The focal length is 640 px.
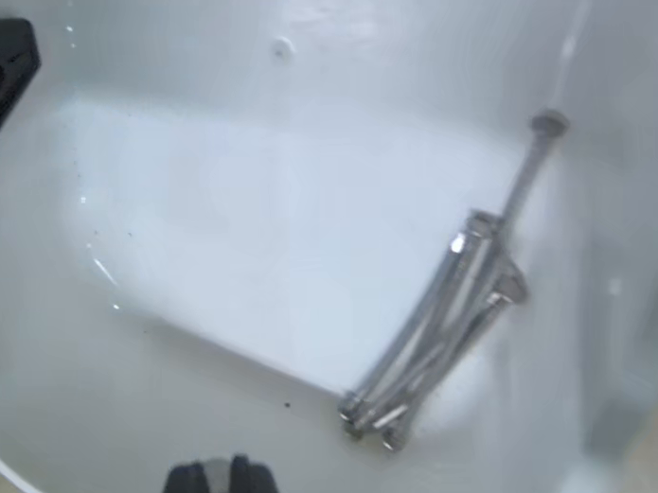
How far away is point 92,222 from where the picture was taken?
0.213 m

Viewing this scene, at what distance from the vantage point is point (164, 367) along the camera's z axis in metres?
0.215

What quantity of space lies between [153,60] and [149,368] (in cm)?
9.6

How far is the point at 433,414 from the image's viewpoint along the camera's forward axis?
8.10 inches

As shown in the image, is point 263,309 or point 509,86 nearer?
point 509,86

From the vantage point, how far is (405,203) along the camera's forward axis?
0.595 feet

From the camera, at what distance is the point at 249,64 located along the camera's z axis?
0.571 ft

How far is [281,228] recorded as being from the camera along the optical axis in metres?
0.196

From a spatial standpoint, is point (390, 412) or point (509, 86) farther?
point (390, 412)

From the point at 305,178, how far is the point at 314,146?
0.034ft

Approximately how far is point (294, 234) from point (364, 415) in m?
0.057

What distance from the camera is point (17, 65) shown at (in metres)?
0.150

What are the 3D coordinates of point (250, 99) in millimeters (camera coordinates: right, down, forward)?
(-23, -40, 179)

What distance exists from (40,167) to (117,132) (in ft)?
0.087

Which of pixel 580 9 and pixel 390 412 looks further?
pixel 390 412

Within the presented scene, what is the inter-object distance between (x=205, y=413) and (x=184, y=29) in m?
0.113

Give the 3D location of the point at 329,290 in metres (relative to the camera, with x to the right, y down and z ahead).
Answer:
(-0.002, 0.012, 0.202)

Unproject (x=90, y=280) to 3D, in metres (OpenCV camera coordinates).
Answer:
(-0.085, 0.011, 0.218)

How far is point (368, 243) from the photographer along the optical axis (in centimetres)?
19.0

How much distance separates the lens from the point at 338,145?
0.178 m

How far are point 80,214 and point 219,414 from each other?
7.7 centimetres
